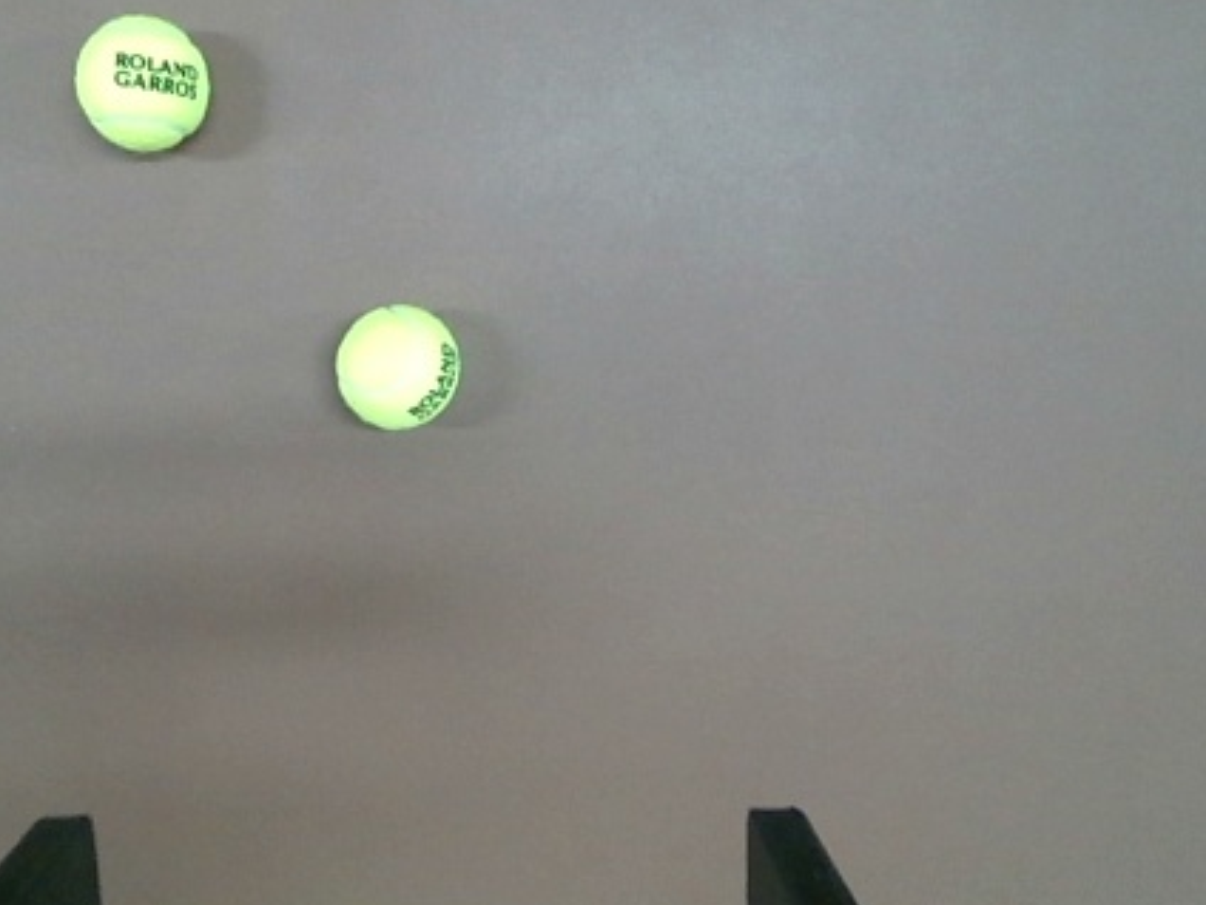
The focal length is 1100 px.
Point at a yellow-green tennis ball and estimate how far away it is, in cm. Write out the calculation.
Location: (143, 83)
Endpoints: (98, 129), (188, 38)
Apparent size = √((188 − 98)² + (129 − 38)²) = 128 px
True size ≈ 6.6 cm
Distance from the camera = focal length × true size / apparent size = 1100 × 6.6 / 128 = 56.7 cm
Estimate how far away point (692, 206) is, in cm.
62.3
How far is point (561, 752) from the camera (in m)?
0.677
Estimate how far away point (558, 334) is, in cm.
63.6
